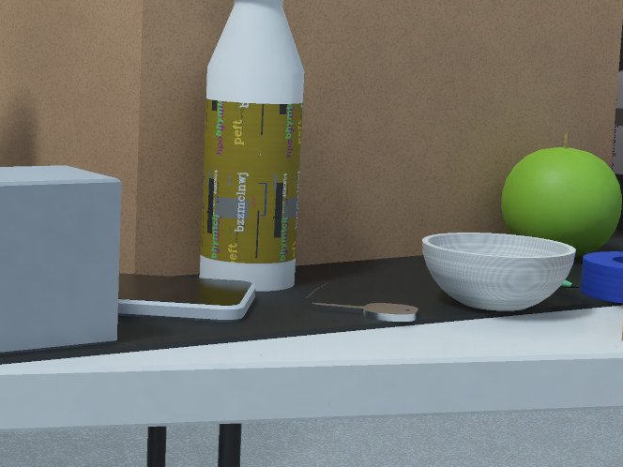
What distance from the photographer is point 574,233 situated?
0.93m

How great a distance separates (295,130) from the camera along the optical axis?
801 millimetres

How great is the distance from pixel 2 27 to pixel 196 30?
0.17 m

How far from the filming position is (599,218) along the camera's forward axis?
0.93 metres

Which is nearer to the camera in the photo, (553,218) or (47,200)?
(47,200)

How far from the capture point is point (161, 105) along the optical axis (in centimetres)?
81.3

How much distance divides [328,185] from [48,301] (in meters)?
0.28

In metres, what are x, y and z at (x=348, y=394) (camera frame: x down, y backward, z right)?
(0.071, -0.670, 0.016)

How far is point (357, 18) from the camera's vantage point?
2.908 ft

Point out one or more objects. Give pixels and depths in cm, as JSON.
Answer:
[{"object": "block", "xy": [4, 259], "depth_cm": 62.8}, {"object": "bowl", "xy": [497, 273], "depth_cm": 75.7}, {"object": "key", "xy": [374, 310], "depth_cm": 74.8}]

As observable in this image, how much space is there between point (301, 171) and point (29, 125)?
0.17m

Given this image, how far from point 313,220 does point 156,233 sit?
10.9cm

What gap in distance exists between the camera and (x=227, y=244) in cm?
80.0

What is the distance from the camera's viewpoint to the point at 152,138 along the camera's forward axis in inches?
32.00

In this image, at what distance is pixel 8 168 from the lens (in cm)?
67.3

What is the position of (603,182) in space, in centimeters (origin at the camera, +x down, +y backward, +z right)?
(-3.2, -93.2, 18.0)

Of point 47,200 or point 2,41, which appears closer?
point 47,200
